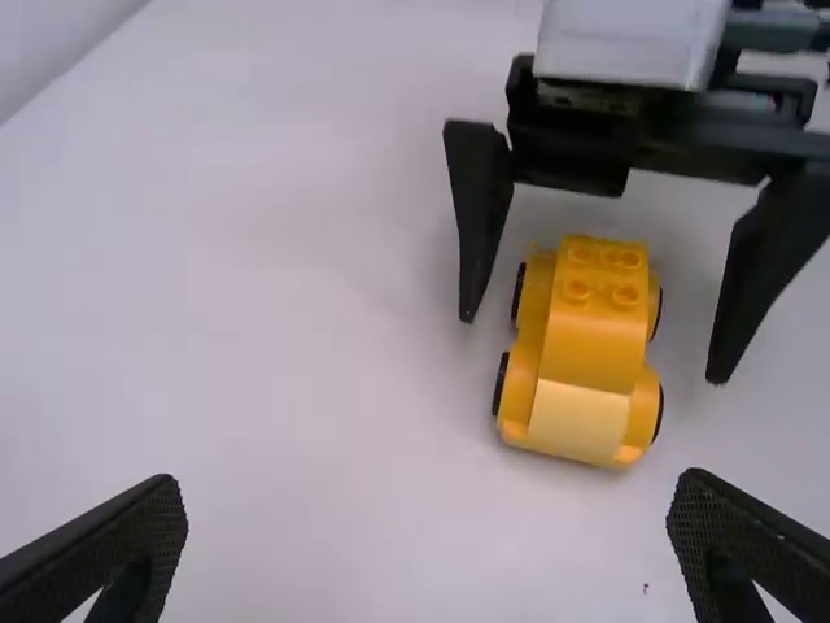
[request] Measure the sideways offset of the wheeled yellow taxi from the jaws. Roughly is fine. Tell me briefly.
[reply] Around 56 millimetres right.
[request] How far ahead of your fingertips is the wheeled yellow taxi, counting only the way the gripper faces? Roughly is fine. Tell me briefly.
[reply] I'd say 75 millimetres.
